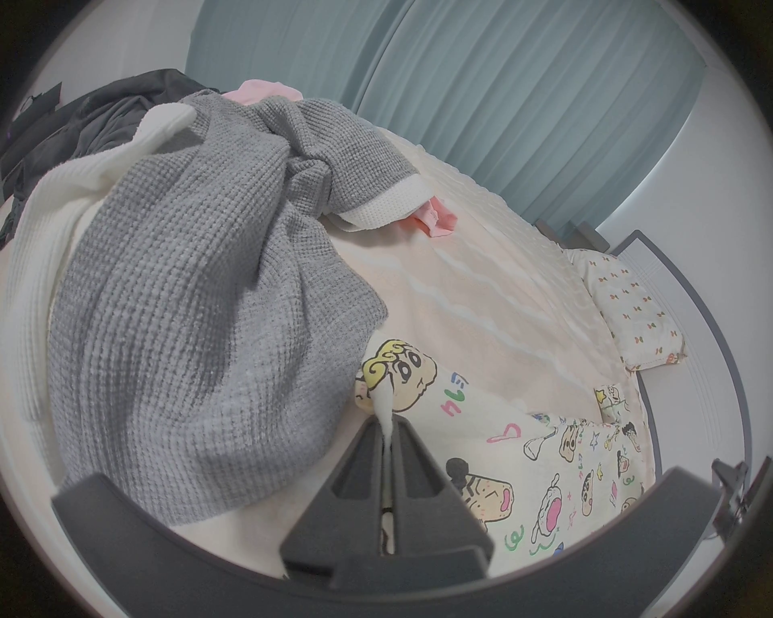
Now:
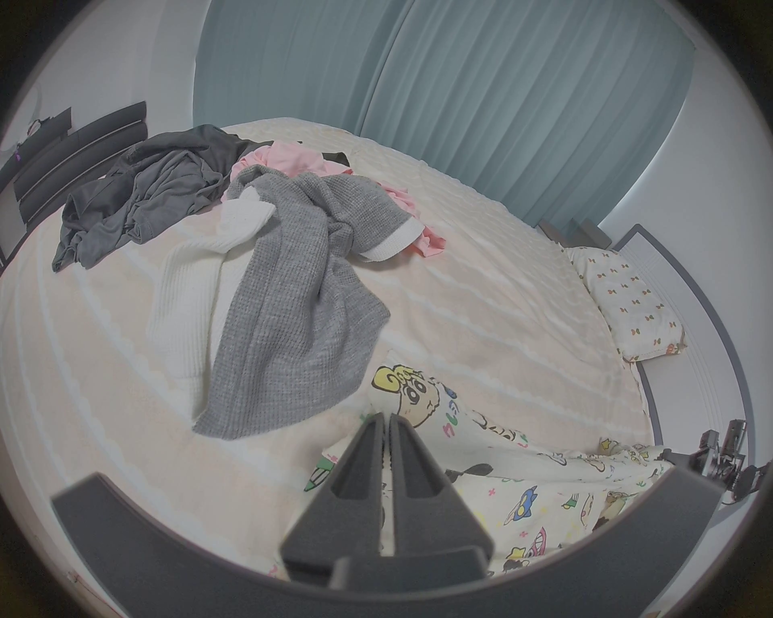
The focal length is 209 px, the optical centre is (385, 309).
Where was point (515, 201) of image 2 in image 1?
[513, 198]
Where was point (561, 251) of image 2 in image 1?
[561, 252]
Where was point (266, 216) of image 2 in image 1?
[173, 121]
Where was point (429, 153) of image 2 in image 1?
[426, 142]
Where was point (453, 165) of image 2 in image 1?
[451, 155]
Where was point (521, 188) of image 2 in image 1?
[520, 185]
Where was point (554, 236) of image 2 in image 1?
[551, 237]
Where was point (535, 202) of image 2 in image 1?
[533, 201]
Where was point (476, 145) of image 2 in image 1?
[477, 136]
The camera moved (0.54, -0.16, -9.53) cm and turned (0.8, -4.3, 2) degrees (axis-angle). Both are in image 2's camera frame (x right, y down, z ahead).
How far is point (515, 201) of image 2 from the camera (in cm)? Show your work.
Same point in image 1: (513, 198)
Lens distortion: too large to triangulate
Depth ~ 111.2 cm
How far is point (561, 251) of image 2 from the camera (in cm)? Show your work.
Same point in image 1: (561, 252)
Lens distortion: too large to triangulate
Depth ~ 85.6 cm
